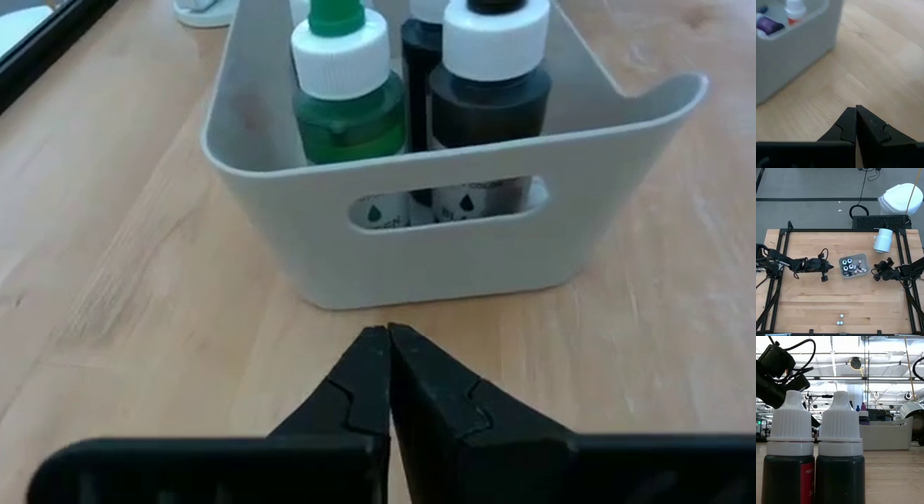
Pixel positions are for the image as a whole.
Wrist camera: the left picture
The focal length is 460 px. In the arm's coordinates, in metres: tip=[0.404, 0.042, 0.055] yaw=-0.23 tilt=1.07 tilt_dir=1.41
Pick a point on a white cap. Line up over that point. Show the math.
White cap: pixel (492, 63)
Spot straight below the gripper: (393, 429)
Offset right in the picture: about 0.038 m
Offset up in the picture: about 0.067 m
Picture right, in the arm's axes = (cos(yaw), sin(yaw)) = (cos(-0.23), sin(-0.23)) = (0.974, -0.228)
Picture up, in the arm's axes = (-sin(yaw), cos(yaw)) = (0.228, 0.974)
Move = offset right * picture right + offset up * picture up = 0.038 * (0.974, -0.228) + 0.067 * (0.228, 0.974) = (0.052, 0.057) m
Goal = tip + move = (0.404, 0.042) + (0.052, 0.057) = (0.456, 0.099) m
Distance to move = sqrt(0.052^2 + 0.057^2) = 0.077 m
Lined up before moving (within 0.02 m)? 0.077 >= 0.02, so no
